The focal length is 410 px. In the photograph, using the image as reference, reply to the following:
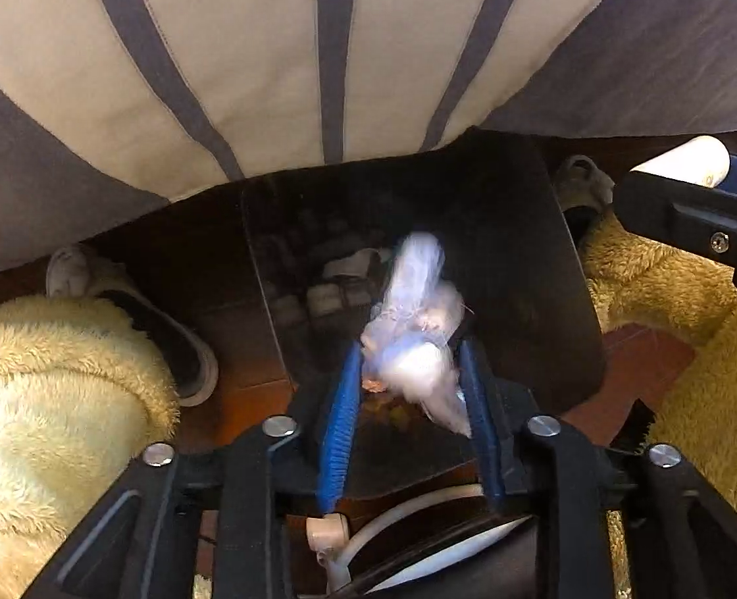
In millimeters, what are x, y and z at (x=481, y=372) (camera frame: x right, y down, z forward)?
(28, 19, 98)

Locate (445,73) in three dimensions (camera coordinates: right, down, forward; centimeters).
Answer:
(2.8, -8.7, 13.7)

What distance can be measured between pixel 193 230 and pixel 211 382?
165mm

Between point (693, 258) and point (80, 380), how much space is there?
0.445 meters

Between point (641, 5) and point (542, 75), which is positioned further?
point (542, 75)

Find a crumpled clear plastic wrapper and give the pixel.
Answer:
(417, 345)

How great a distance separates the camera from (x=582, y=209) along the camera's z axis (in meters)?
0.404

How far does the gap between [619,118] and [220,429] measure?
462mm

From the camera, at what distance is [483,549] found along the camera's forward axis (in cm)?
24.1

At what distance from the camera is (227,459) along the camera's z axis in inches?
2.74

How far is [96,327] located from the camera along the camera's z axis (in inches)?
9.50

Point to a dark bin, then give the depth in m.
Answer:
[519,246], 0.238 m

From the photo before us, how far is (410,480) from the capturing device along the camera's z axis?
0.215 m

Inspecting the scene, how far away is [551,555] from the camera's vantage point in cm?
4.6

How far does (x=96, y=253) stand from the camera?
1.212 ft

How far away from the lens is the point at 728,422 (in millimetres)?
167

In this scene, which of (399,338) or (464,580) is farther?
(464,580)

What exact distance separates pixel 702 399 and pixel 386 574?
0.835 feet

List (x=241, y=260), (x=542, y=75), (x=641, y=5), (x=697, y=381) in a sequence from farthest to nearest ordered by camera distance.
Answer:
1. (x=241, y=260)
2. (x=697, y=381)
3. (x=542, y=75)
4. (x=641, y=5)
